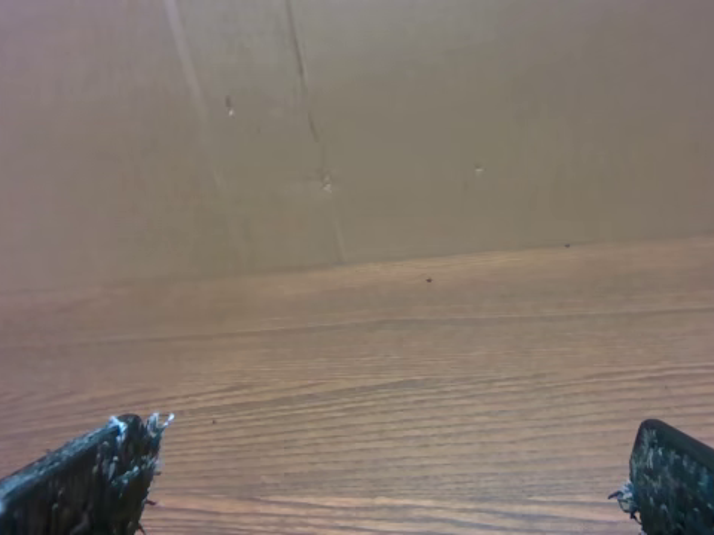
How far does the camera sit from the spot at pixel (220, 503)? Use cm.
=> 33 cm
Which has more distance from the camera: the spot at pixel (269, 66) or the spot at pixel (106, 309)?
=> the spot at pixel (106, 309)
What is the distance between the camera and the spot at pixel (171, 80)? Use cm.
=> 60 cm
